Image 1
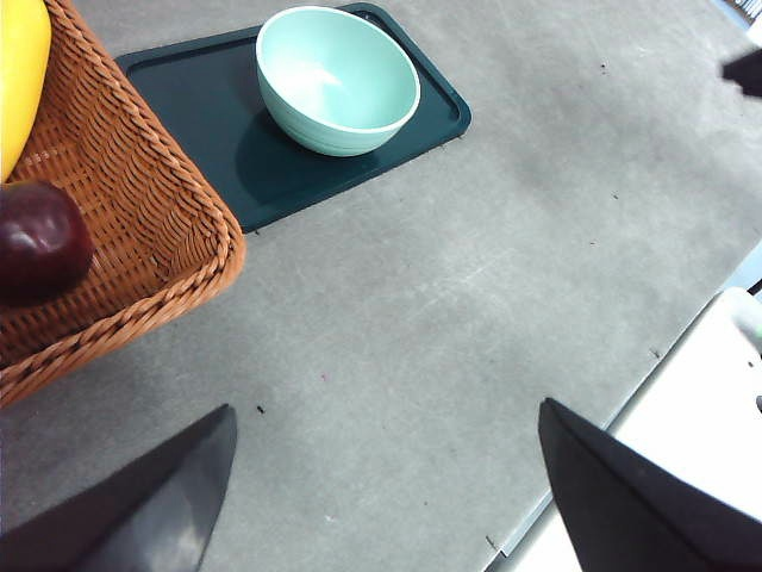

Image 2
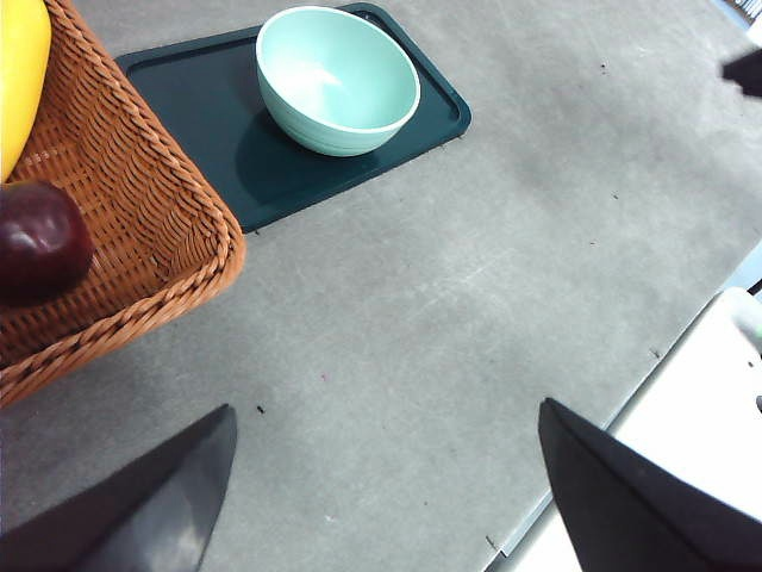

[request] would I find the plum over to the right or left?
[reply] left
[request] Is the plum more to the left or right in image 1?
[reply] left
